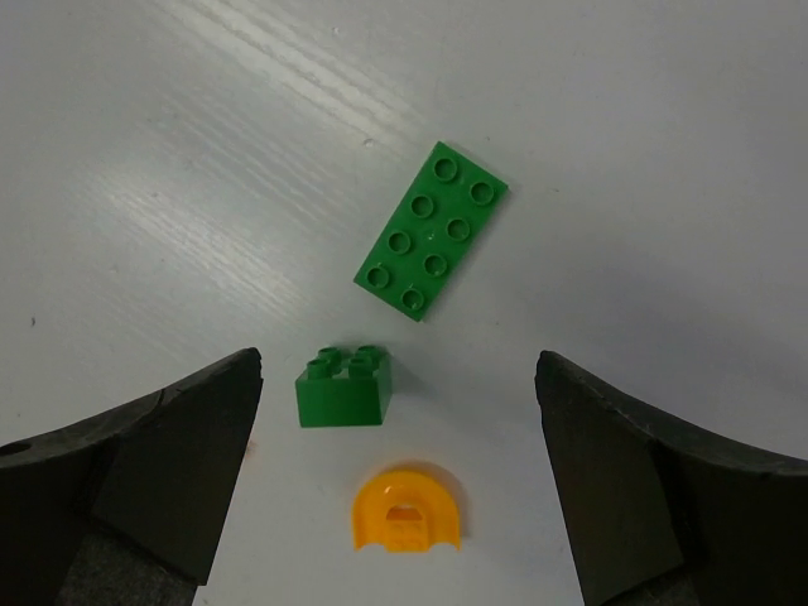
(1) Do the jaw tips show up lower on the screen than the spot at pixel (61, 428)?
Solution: Nope.
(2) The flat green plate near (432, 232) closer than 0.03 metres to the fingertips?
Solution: Nope.
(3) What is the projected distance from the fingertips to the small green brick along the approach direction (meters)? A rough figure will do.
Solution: 0.01 metres.
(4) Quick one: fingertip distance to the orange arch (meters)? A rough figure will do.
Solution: 0.10 metres.
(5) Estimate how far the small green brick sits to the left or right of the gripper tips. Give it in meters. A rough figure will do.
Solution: 0.02 metres left.
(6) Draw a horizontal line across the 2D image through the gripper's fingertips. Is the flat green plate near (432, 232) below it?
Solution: Nope.
